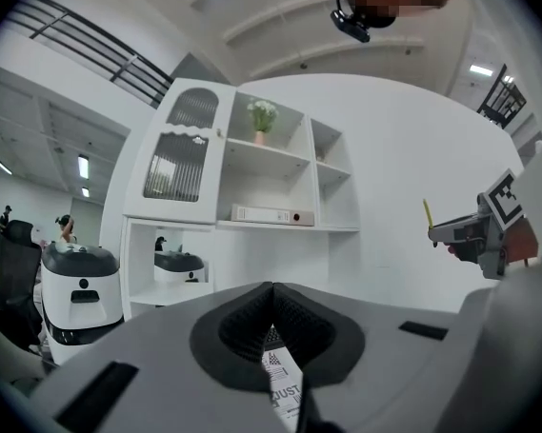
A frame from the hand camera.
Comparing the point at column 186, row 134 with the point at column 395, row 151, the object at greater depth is the point at column 395, row 151.
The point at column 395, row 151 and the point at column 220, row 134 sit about 115.7 centimetres from each other.
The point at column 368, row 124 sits 92.3 centimetres from the camera.
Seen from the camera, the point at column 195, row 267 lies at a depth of 114.4 centimetres.
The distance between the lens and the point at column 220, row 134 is 46.6 centimetres.
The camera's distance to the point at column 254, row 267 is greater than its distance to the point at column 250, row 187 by 41.8 centimetres.
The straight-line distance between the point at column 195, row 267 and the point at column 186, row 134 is 109.3 centimetres.
